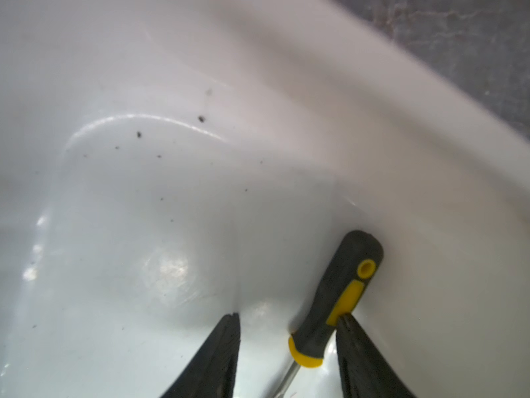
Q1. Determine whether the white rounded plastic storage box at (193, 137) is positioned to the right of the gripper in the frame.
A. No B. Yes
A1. A

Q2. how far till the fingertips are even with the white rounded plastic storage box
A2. 1.4cm

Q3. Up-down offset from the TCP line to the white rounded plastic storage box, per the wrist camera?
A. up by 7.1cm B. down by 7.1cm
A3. A

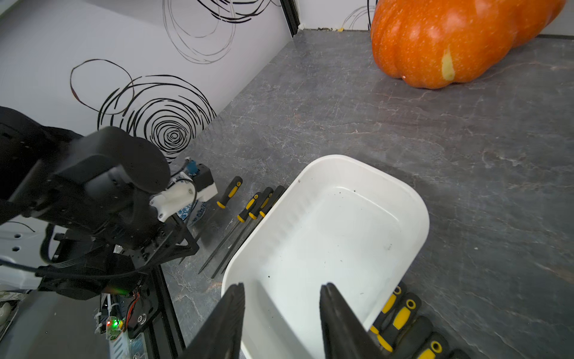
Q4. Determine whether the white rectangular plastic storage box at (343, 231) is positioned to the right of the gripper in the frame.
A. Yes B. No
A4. A

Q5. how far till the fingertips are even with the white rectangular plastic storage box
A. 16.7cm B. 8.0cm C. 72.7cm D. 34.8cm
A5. A

